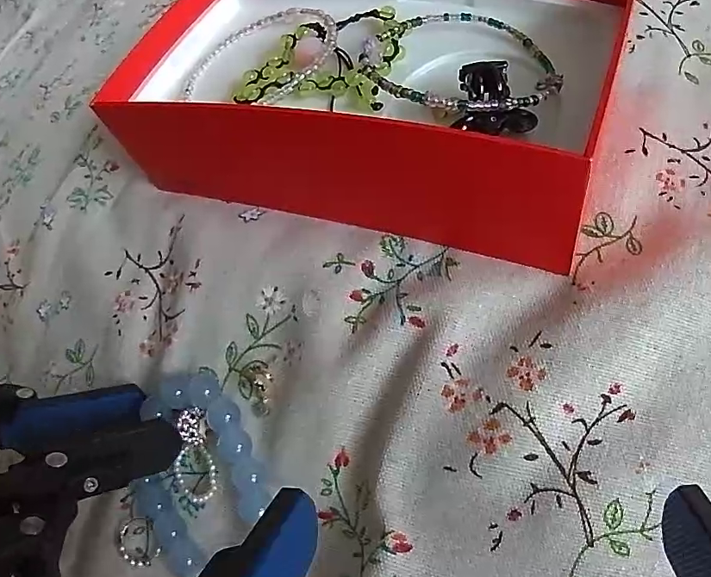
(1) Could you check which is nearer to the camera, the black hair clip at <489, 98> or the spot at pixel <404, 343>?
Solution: black hair clip at <489, 98>
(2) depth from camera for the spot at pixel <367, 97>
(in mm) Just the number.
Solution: 163
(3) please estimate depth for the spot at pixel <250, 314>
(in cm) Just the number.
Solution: 18.2
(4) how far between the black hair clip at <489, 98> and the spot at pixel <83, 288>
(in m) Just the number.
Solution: 0.182
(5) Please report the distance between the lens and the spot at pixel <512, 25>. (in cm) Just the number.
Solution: 16.4
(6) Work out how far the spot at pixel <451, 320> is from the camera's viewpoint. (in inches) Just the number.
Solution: 6.2
